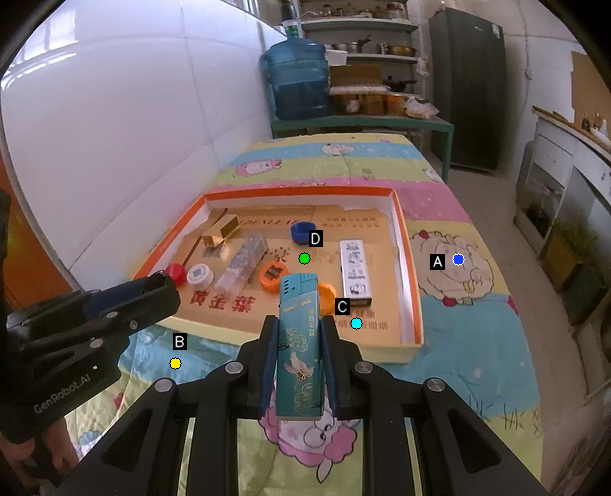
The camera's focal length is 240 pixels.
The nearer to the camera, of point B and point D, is point B.
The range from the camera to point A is 23.0cm.
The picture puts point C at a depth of 19.4cm.
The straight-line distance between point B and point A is 31.9cm.
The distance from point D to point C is 9.3cm.
